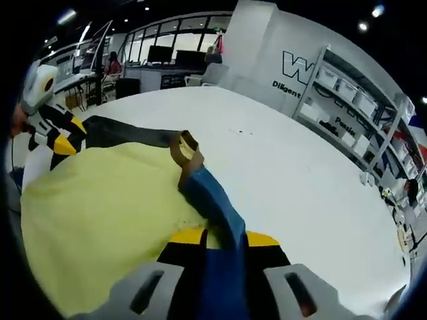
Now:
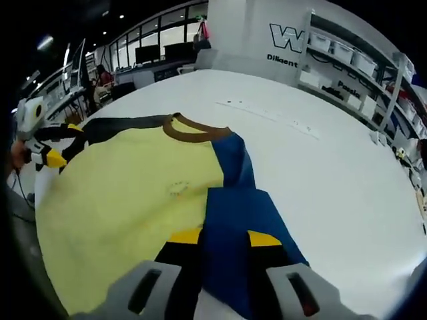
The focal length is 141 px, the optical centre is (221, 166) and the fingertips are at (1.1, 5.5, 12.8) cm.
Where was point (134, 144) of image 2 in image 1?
[136, 160]
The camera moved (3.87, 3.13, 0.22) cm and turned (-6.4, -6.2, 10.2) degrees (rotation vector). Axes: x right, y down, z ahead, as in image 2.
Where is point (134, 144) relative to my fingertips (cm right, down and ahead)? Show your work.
Same point in image 1: (136, 160)
Lens distortion: too large to triangulate
Estimated depth ≈ 21.9 cm
Right of the camera ≈ -15.9 cm
Down from the camera ≈ -4.1 cm
Offset = (right, down, depth) − fingertips = (-15.9, -4.1, 21.9) − (1.1, 5.5, 12.8) = (-17.0, -9.6, 9.1) cm
Is that point where the fingertips would close? no
